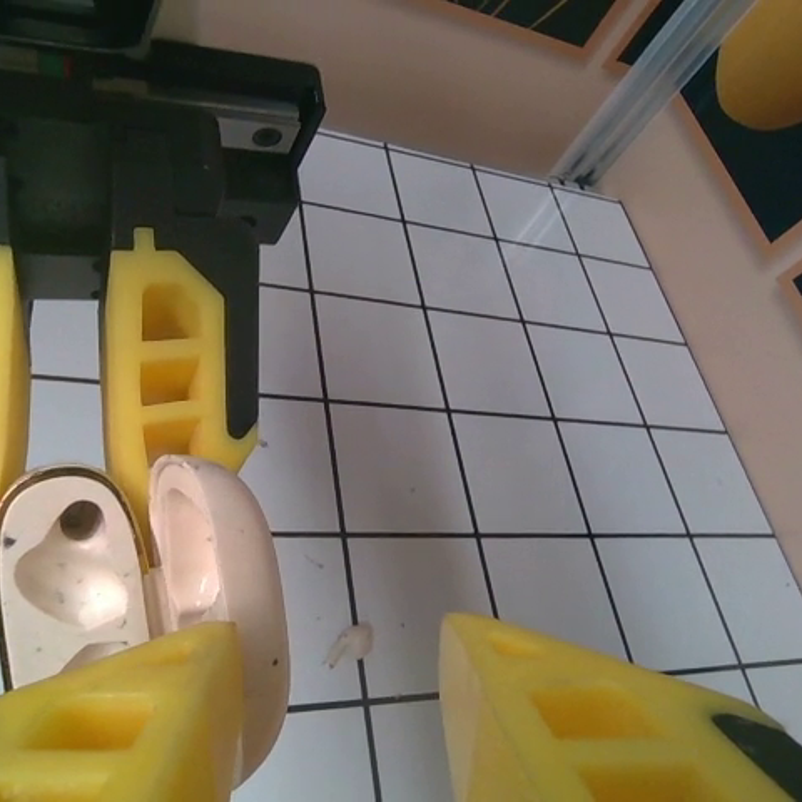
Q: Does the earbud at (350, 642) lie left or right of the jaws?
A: right
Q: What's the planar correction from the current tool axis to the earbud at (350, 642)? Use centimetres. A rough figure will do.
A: right: 1; down: 22
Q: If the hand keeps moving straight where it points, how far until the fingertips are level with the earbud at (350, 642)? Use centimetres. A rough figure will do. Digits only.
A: 22
